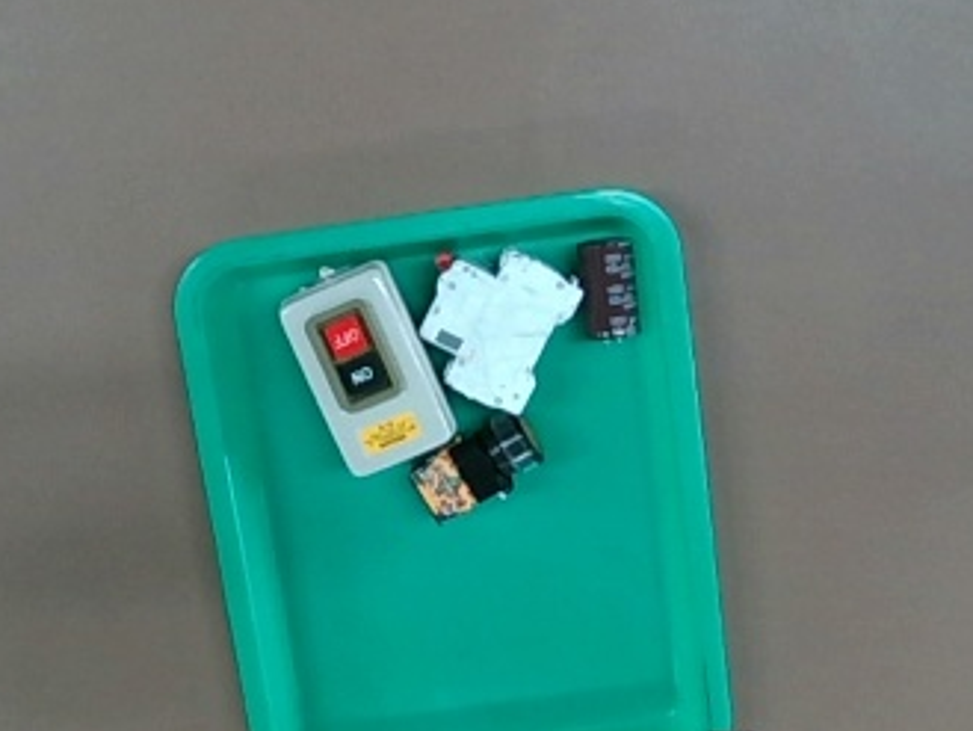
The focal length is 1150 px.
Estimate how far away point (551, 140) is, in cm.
60.6
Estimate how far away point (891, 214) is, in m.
0.612
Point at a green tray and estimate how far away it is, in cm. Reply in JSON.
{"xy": [524, 652], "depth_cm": 65.0}
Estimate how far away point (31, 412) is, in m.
0.632
